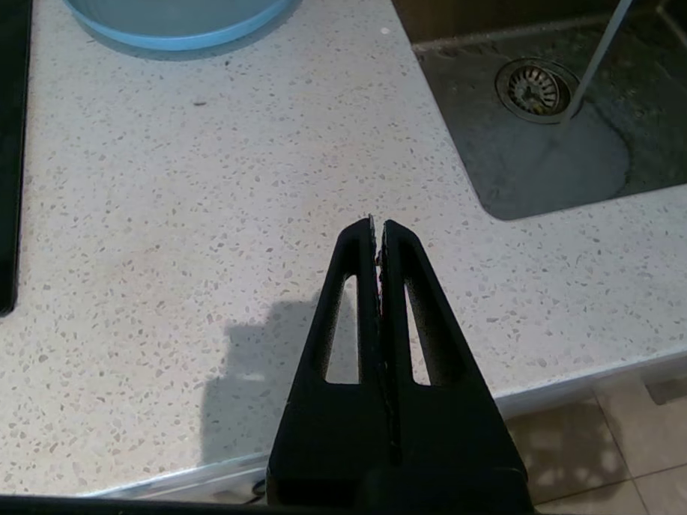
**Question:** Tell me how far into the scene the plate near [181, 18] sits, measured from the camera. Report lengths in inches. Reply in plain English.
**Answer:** The plate near [181, 18] sits 14.7 in from the camera.

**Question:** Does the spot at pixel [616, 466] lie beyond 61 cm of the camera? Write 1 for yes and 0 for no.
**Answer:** 1

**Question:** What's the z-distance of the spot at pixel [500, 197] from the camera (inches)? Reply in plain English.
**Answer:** Relative to the camera, the spot at pixel [500, 197] sits at a depth of 23.8 in.

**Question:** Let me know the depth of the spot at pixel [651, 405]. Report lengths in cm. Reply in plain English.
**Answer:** In camera coordinates, the spot at pixel [651, 405] has a depth of 116.6 cm.

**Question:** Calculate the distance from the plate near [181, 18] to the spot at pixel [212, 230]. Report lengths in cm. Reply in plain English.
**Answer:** The Euclidean distance from the plate near [181, 18] to the spot at pixel [212, 230] measures 18.8 cm.

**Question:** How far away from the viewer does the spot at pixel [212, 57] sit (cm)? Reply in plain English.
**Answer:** The depth of the spot at pixel [212, 57] is 36.4 cm.

